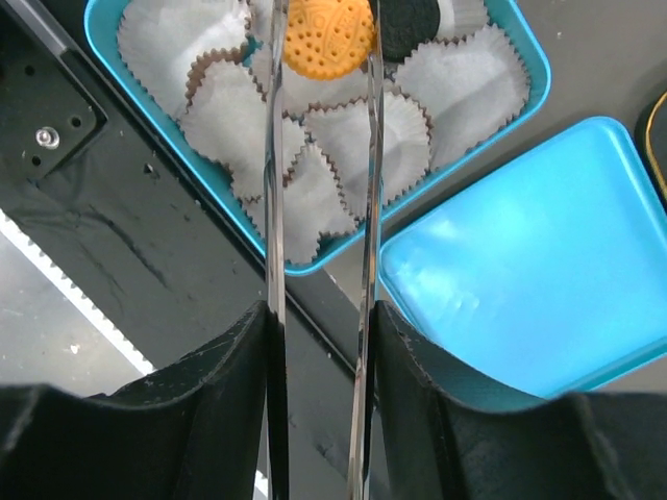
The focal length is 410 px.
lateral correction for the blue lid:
right
